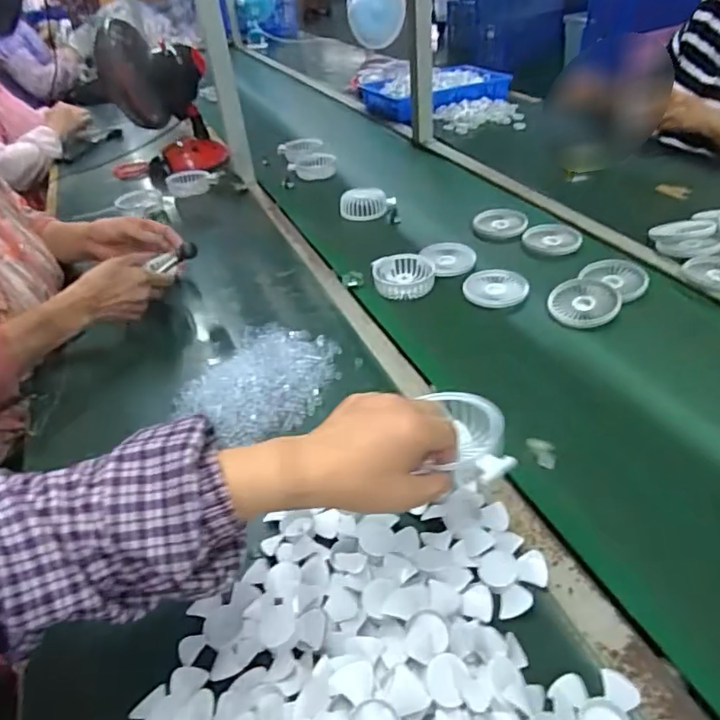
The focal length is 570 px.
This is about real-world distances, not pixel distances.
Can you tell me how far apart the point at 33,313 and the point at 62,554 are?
0.505 metres

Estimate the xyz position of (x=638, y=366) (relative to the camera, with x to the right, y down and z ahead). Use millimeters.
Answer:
(339, 8, 686)

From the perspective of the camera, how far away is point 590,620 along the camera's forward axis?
427 mm

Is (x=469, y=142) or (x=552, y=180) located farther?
(x=469, y=142)

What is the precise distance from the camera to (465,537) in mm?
474

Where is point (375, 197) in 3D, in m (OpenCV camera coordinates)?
(0.030, -0.313, 1.100)

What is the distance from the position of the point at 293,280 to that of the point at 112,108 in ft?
5.795

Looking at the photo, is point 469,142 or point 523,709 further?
point 469,142

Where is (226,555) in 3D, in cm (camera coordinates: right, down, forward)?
(-9.1, 13.4, 38.6)

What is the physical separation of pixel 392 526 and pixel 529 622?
13.3cm

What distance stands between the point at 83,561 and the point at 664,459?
56.9 centimetres

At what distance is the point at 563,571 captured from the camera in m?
0.459

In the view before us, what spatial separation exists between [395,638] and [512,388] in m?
0.399

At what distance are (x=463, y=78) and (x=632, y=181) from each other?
0.796 meters

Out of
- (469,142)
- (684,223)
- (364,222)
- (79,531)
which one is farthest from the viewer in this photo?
(469,142)

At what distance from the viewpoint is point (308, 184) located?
1.305 meters

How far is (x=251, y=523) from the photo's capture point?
20.39 inches

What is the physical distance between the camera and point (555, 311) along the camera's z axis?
77.3cm

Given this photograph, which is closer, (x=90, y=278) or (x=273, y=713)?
(x=273, y=713)

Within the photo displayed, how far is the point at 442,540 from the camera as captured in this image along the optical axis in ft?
1.574

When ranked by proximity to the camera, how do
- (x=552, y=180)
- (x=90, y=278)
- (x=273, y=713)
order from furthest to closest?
(x=552, y=180)
(x=90, y=278)
(x=273, y=713)

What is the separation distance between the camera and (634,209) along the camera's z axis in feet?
3.707

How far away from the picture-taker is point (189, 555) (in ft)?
1.045
